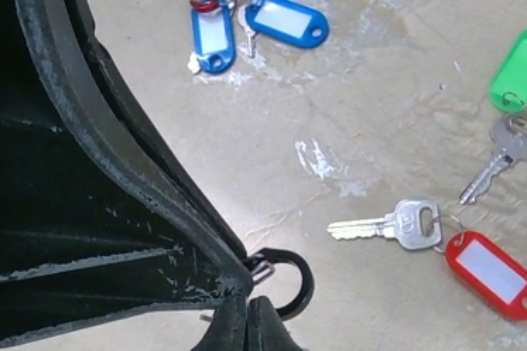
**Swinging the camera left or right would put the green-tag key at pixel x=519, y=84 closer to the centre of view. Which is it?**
Right

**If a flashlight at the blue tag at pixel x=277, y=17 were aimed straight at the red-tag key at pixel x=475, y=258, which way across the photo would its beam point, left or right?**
Right

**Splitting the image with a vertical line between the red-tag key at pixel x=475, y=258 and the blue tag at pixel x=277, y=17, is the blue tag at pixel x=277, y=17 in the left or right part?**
Left

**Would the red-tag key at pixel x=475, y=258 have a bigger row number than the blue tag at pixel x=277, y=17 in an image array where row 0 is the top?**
Yes

